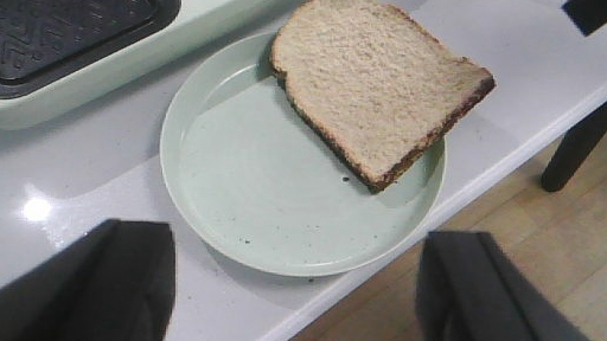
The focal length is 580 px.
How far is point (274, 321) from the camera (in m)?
0.339
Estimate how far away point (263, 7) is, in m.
0.420
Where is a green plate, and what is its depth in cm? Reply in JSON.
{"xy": [251, 177], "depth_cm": 38.2}
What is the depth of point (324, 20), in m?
0.419
